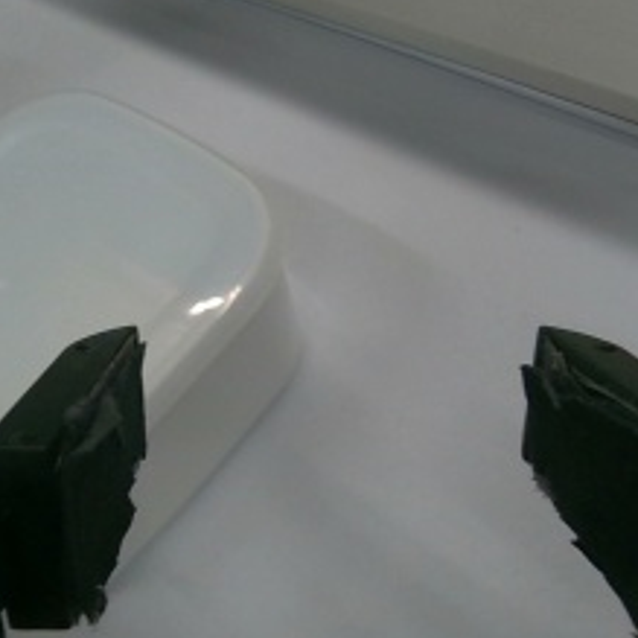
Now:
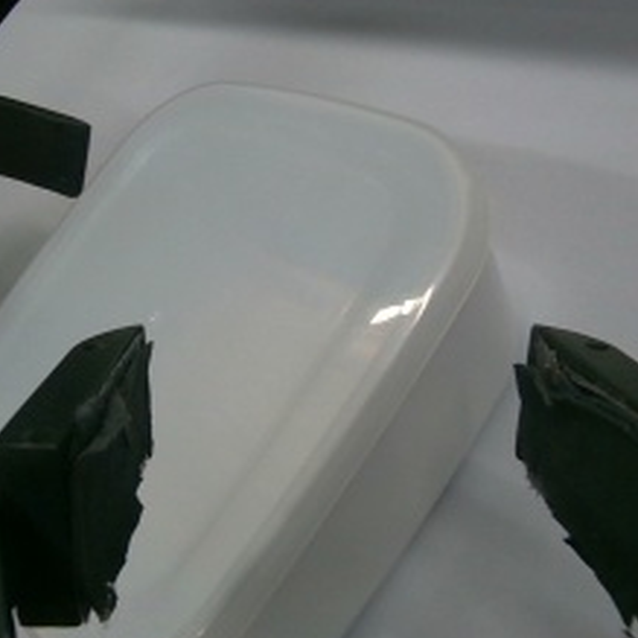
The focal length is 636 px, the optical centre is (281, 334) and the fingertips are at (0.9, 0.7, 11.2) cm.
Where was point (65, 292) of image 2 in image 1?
out of view
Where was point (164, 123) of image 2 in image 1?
[27, 115]
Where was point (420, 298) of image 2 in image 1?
[226, 297]
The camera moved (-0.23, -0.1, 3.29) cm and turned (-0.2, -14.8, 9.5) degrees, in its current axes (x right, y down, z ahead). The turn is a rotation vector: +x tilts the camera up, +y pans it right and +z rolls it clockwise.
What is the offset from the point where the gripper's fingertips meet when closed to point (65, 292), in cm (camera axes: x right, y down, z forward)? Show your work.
Same point in image 1: out of view, so can't triangulate
Estimated depth ≈ 16.4 cm
Right of the camera = (x - centre x) * depth / focal length = (65 - 281) * 16.4 / 636 = -5.6 cm
Down from the camera = (y - centre y) * depth / focal length = (292 - 334) * 16.4 / 636 = -1.1 cm
From the fingertips = (right, down, depth) - fingertips = (-5.6, -1.1, 16.4) - (0.9, 0.7, 11.2) = (-6.5, -1.8, 5.2) cm
Would the fingertips close on that exact spot? no
